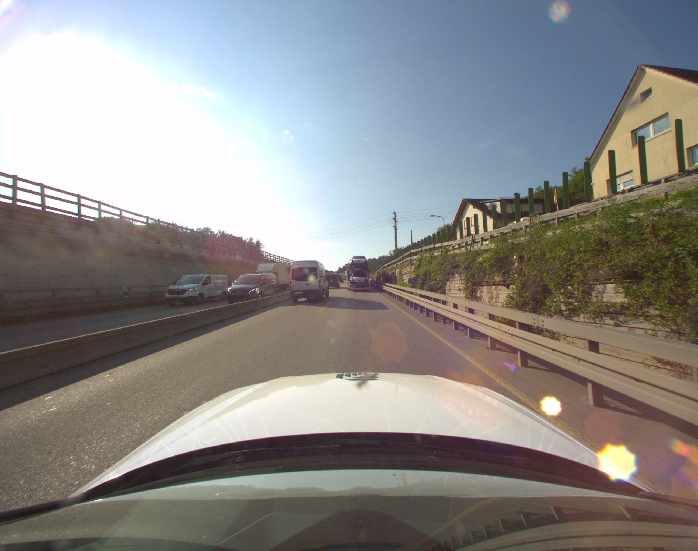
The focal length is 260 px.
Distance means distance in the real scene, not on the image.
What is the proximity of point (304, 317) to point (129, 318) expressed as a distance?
7.39 metres

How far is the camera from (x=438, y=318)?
9.20m

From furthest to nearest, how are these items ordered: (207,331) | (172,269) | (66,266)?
(172,269)
(66,266)
(207,331)

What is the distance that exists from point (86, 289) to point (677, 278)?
21.7 metres

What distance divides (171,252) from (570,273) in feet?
83.4

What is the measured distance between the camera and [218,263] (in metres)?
30.1

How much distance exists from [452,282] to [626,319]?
7.19 meters

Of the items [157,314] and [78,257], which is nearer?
[157,314]

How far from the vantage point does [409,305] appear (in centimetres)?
1304

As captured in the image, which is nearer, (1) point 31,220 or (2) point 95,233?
(1) point 31,220

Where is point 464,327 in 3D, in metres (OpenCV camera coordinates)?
(3.02, 1.46, 7.15)

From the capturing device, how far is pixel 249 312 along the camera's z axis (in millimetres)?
11919

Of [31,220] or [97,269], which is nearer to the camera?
[31,220]

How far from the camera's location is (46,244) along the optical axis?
1340cm

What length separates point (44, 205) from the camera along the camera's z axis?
1266 centimetres

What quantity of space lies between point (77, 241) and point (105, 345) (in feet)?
46.3

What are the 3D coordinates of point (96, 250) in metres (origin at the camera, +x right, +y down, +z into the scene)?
(-15.84, -1.40, 16.07)

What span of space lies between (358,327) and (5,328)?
12.1 meters

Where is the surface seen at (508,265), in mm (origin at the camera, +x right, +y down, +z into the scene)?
(4281, -236, 7256)

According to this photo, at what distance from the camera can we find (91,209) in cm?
1497

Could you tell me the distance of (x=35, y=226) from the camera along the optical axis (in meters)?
12.4

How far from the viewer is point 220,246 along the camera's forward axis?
29113mm

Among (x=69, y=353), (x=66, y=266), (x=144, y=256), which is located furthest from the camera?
(x=144, y=256)
